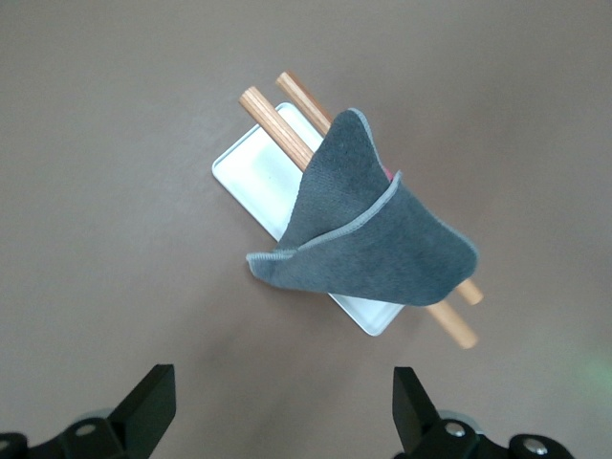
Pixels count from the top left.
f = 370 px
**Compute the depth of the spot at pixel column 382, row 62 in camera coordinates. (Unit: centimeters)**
From where the picture was taken, the spot at pixel column 382, row 62 is about 40.4 centimeters away.

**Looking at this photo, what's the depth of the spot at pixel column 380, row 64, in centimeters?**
The spot at pixel column 380, row 64 lies at roughly 40.3 centimeters from the camera.

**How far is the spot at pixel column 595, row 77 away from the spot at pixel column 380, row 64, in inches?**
The distance of the spot at pixel column 595, row 77 from the spot at pixel column 380, row 64 is about 12.2 inches.

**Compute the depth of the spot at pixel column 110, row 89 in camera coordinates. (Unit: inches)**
The estimated depth of the spot at pixel column 110, row 89 from the camera is 13.0 inches.

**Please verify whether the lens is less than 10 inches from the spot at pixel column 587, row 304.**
Nope.

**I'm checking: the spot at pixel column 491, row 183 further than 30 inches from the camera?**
Nope.

